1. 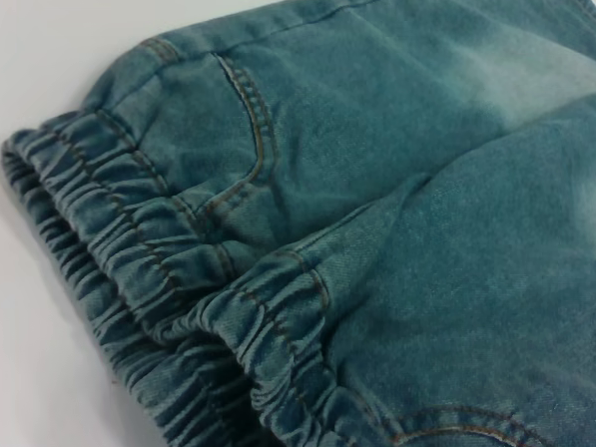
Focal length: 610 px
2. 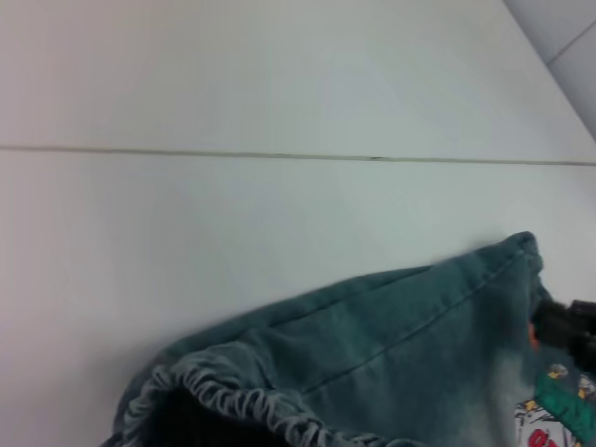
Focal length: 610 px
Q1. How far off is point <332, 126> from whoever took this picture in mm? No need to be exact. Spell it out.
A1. five hundred forty-three millimetres

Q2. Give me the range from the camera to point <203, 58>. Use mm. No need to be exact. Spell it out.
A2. four hundred ninety-five millimetres

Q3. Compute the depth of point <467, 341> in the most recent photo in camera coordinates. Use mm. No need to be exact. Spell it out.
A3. four hundred fifty-eight millimetres

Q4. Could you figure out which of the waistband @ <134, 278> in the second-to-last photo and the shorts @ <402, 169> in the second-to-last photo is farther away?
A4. the shorts

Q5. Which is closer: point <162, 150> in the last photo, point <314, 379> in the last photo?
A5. point <314, 379> in the last photo

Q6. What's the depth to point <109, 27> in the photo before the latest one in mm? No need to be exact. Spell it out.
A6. two hundred eighty-two millimetres

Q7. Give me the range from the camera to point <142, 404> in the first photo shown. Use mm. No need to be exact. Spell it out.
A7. one hundred ninety-one millimetres

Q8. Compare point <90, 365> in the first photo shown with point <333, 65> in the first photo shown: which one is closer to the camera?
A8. point <90, 365> in the first photo shown

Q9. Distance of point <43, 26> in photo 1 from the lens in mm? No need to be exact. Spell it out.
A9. two hundred seventy millimetres

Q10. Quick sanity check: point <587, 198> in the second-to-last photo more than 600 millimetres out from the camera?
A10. no

